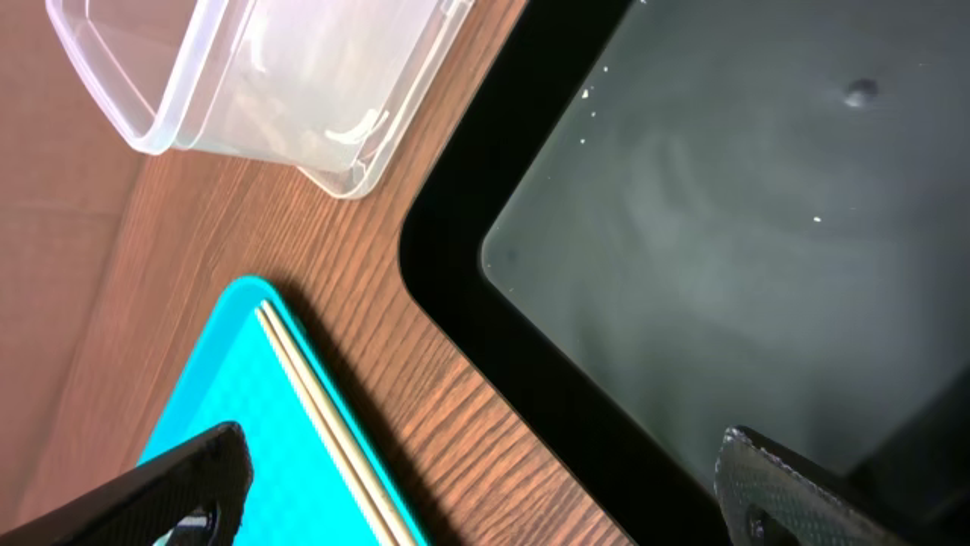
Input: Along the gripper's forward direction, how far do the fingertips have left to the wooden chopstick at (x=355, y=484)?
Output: About 10.6 cm along the axis.
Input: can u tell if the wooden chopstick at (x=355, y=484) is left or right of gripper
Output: Left, no doubt.
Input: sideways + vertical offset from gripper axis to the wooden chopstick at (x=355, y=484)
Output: Shift 6.3 cm left and 12.7 cm down.
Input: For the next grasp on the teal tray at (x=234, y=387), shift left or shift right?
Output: Left, as far as I can tell.
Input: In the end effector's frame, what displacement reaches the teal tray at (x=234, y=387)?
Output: You'd move 16.7 cm left, 13.6 cm down and 19.3 cm forward.
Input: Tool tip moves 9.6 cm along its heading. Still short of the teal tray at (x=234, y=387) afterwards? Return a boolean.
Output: True
